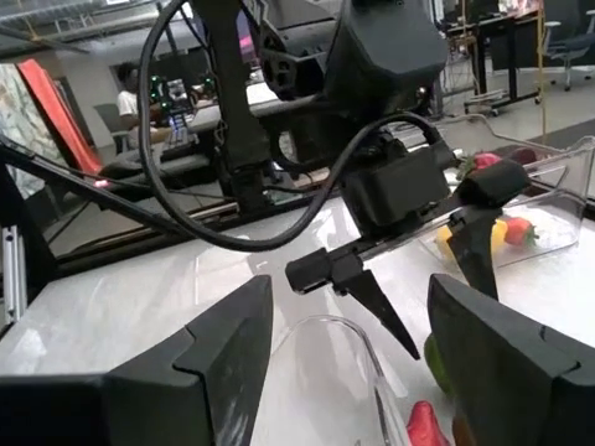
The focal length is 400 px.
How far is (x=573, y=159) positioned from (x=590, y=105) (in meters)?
4.08

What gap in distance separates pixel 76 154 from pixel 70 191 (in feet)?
11.16

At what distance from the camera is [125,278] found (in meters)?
0.60

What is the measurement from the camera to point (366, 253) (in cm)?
29.1

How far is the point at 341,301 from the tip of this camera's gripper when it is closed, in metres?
0.33

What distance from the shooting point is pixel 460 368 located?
0.283 ft

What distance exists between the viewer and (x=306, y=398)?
32.1 centimetres

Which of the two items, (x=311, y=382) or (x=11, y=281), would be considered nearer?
(x=311, y=382)

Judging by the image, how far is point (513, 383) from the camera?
0.07 meters

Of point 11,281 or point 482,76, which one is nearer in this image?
point 11,281

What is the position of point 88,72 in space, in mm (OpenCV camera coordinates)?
(-2156, -1556, 4195)

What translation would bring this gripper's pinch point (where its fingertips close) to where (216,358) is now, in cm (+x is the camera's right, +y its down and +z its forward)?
(-2.7, 0.3, -4.4)

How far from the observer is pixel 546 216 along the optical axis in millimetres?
378

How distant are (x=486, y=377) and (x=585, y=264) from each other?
36.0 cm

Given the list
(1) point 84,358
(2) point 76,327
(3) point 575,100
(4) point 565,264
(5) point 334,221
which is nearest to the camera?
(4) point 565,264

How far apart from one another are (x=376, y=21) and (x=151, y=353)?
0.699ft

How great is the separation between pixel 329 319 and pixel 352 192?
0.551ft

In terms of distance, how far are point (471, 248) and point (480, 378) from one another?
21.0cm

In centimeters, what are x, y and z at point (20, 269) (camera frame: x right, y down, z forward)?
(-39.2, 6.6, 57.6)

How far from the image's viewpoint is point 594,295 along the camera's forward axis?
31.9 cm

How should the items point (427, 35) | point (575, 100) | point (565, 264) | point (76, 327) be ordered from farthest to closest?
point (575, 100) > point (76, 327) > point (565, 264) > point (427, 35)

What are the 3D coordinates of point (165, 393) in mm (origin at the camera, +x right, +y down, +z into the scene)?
(-16, 21, 49)

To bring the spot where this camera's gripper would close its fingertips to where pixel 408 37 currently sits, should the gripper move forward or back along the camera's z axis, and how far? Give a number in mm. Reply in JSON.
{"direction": "forward", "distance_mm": 111}

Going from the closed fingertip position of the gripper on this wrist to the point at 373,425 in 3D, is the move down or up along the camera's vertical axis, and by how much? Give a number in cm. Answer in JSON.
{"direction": "down", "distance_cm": 12.2}

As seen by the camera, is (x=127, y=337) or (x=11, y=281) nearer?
(x=127, y=337)

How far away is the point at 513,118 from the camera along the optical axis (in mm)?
3728

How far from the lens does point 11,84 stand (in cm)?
323.6
